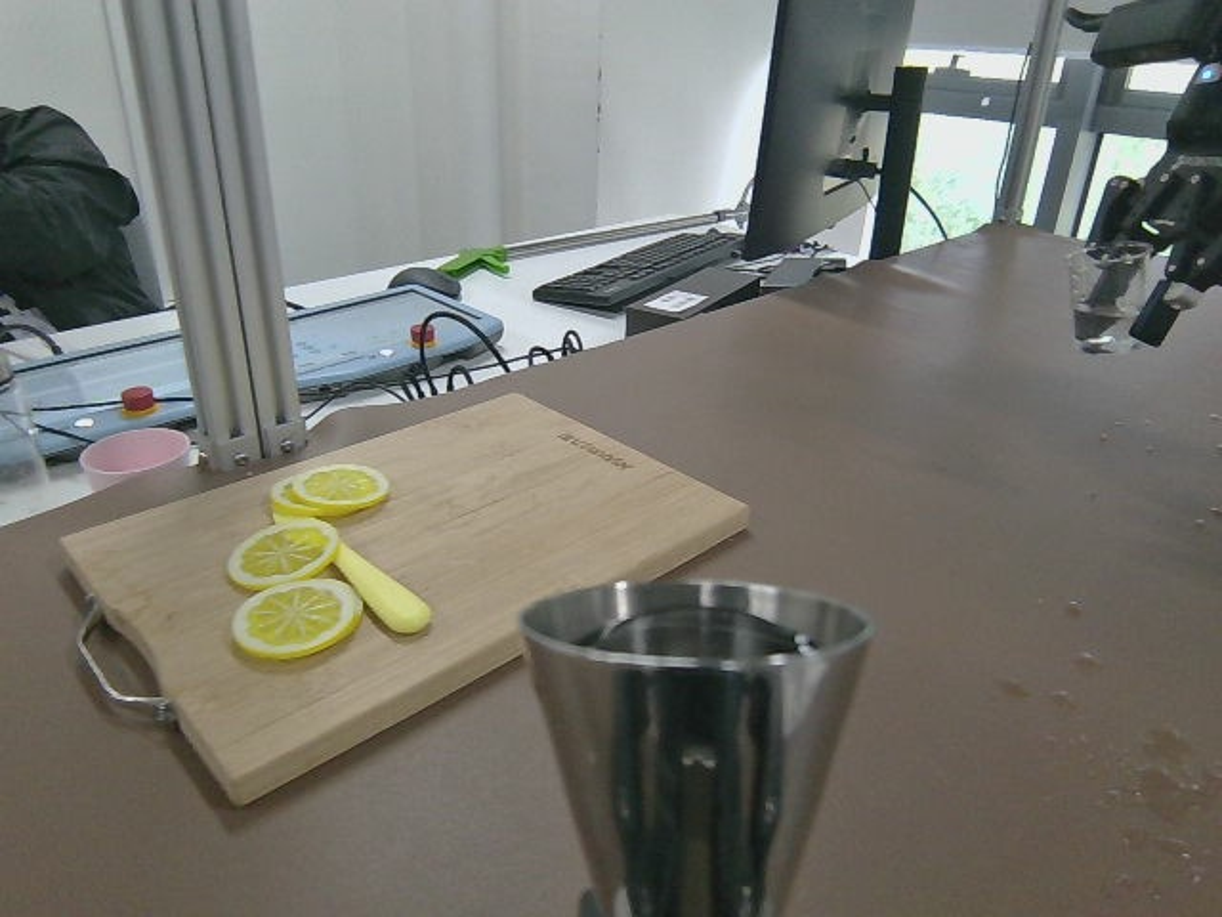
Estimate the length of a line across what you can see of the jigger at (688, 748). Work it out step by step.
Real size ≈ 4.3 cm
Opposite edges: (554, 748), (833, 748)
Size in the image = 833 - 554 = 279 px
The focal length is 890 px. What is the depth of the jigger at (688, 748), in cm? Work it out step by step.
Depth = focal length · real size / size in the image = 890 · 4.3 / 279 = 13.7 cm
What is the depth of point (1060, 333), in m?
0.927
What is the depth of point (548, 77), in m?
2.449
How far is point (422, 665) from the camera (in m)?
0.416
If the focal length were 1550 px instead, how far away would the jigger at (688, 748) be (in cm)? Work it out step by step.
Depth = focal length · real size / size in the image = 1550 · 4.3 / 279 = 23.9 cm
